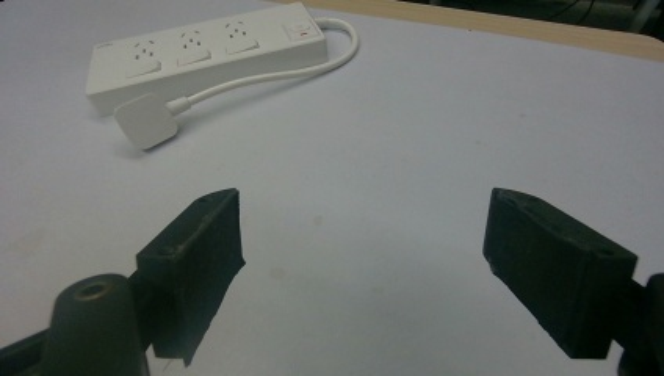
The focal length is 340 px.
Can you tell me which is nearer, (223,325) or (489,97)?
(223,325)

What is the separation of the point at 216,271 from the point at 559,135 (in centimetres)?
27.1

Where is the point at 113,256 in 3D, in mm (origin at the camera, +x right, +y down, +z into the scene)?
(-136, 43, 211)

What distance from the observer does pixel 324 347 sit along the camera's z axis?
0.172 m

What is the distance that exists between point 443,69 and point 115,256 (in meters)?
0.302

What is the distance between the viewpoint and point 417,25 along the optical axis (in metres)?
0.367

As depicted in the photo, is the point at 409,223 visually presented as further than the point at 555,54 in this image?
No

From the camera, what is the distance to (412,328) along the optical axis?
17.6 cm

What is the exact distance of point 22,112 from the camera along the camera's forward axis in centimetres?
31.1

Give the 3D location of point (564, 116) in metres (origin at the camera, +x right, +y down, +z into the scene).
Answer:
(0.184, -0.056, 0.267)

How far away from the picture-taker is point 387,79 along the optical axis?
12.19 inches

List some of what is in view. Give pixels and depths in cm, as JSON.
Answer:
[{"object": "strip", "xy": [204, 54], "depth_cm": 30.4}]

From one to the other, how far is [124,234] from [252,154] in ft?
0.333

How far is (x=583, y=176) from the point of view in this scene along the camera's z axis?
230 millimetres

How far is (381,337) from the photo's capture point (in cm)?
17.3

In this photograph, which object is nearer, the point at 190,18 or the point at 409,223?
the point at 409,223

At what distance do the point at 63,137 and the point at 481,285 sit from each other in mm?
339

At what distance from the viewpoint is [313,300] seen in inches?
7.39
